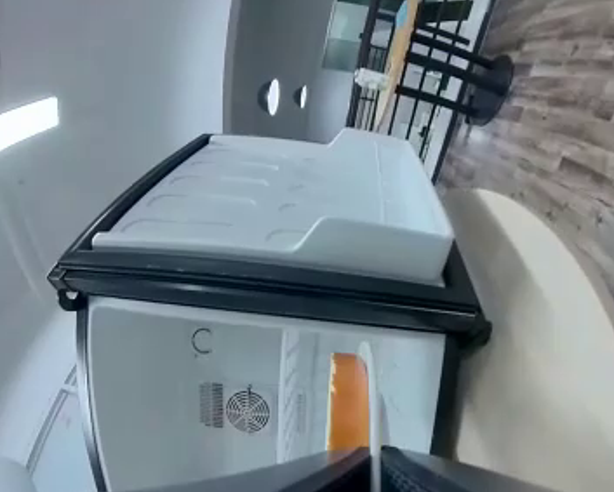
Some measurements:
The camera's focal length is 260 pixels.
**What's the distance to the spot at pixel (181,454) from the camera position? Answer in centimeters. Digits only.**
40.6

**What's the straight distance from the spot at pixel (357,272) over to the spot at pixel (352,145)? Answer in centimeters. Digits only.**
30.7

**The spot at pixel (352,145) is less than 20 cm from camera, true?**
nope

